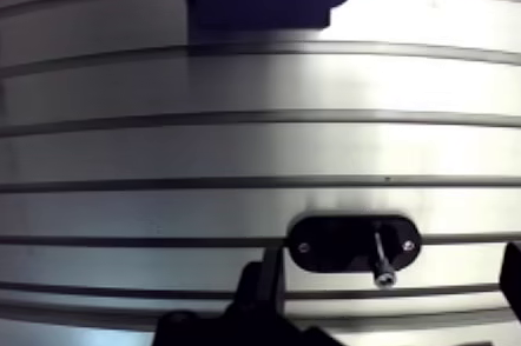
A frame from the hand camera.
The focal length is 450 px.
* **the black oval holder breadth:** 1.8 inches.
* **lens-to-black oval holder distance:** 13.6 inches.
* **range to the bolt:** 12.6 inches.
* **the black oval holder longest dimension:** 4.2 inches.
